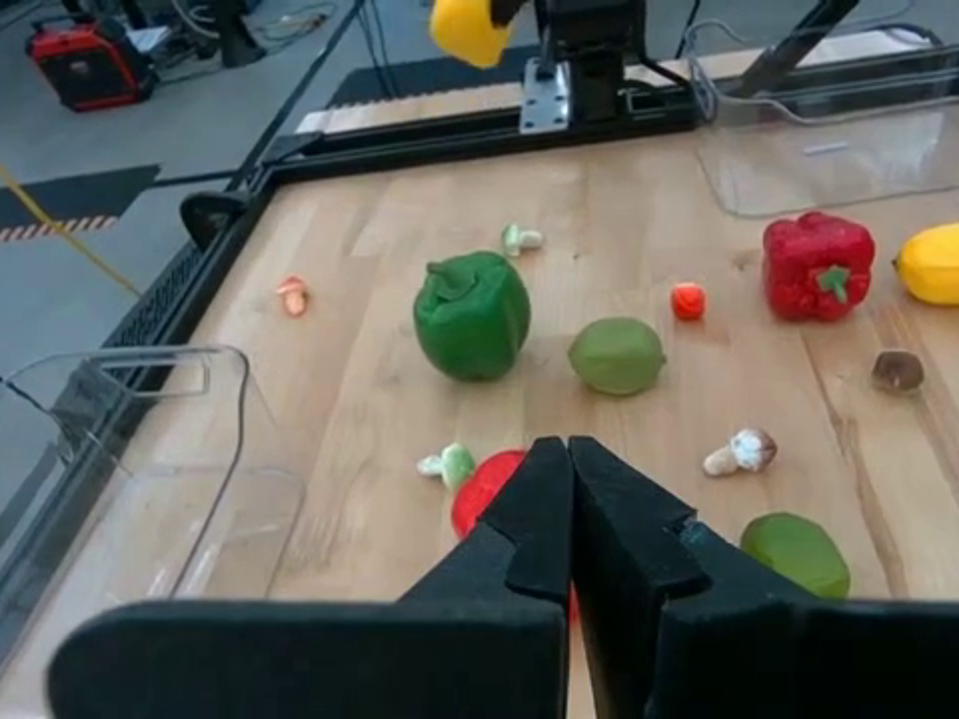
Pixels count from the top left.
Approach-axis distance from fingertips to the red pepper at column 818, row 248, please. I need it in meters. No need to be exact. 0.32m
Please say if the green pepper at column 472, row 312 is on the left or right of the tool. Left
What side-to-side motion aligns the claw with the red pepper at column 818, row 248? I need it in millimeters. 191mm to the right
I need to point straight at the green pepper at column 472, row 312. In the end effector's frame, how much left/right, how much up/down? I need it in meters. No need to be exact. 0.03m to the left, 0.05m down
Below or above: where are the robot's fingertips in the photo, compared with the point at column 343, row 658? Above
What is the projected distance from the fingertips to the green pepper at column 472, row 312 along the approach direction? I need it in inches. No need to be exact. 12in
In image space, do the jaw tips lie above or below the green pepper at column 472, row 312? Below
